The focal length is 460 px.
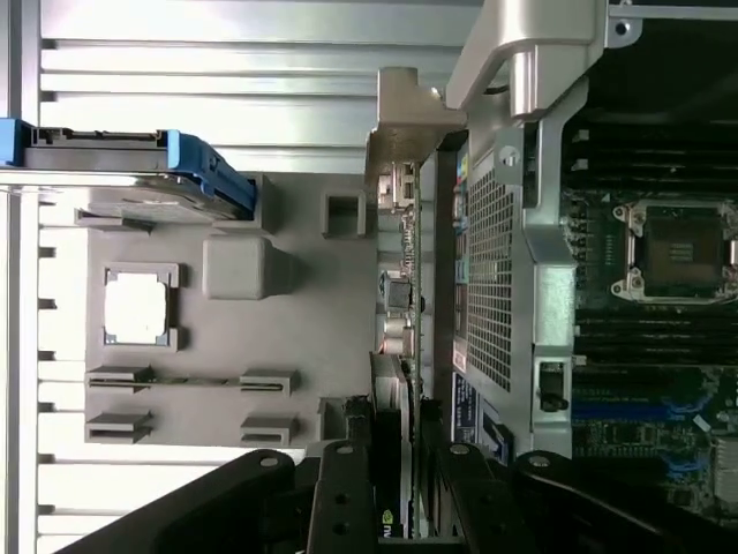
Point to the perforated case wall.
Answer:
(491, 277)

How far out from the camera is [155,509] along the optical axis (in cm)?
8.2

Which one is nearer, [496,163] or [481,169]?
[496,163]

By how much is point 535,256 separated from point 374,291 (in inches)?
6.75

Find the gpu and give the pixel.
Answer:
(399, 300)

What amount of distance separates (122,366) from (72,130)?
0.198 meters

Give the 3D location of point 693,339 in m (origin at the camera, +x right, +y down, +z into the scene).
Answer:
(0.237, 0.042, 0.327)

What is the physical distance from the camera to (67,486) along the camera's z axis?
350 millimetres

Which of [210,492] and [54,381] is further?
[54,381]

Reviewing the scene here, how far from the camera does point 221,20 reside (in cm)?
34.6

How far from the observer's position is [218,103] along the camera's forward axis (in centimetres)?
34.6

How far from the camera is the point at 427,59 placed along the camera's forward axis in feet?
1.125

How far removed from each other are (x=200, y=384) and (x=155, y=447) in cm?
7.4

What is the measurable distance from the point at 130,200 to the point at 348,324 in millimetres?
170

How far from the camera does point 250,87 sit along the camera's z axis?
0.346 meters

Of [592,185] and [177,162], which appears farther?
[592,185]

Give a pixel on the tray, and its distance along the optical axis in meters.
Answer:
(310, 335), 0.339 meters

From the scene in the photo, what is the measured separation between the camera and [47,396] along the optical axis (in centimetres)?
35.1

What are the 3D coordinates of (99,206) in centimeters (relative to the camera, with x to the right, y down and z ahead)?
(-15.0, -4.3, 25.1)

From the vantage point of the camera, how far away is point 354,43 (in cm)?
34.4
